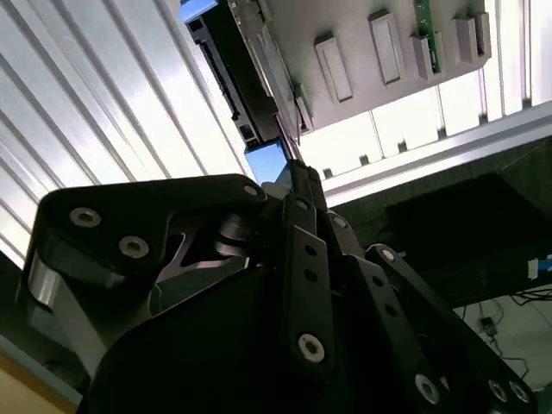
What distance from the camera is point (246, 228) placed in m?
0.113

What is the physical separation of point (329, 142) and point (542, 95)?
0.658 ft

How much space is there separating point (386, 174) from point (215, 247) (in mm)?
294

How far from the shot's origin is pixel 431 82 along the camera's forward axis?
30.4 centimetres

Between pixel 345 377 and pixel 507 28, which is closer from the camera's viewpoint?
pixel 345 377

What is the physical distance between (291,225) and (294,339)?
0.141 ft

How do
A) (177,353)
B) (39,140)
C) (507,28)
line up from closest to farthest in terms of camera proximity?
(177,353) < (507,28) < (39,140)

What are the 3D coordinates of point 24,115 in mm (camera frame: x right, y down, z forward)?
(-248, -89, 334)

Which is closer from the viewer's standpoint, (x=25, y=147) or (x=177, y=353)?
(x=177, y=353)

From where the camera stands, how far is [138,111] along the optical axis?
0.332m

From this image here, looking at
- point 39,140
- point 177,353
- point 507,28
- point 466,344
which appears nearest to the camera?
point 177,353

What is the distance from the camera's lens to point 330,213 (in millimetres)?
130

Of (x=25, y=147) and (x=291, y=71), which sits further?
(x=25, y=147)

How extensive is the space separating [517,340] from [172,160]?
1.861 metres

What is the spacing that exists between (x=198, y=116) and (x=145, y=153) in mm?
73

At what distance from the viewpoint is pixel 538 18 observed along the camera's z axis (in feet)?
0.921

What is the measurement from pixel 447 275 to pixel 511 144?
80.2 cm

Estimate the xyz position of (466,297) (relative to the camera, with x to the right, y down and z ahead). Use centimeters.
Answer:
(60.8, 29.3, 107.7)

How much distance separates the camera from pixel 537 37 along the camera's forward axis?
0.288 metres

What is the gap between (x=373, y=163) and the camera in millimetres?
357

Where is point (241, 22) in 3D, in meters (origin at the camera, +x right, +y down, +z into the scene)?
(-0.015, -0.084, 0.157)

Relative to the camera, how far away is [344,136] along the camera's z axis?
34.2 centimetres

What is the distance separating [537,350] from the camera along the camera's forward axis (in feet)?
5.266
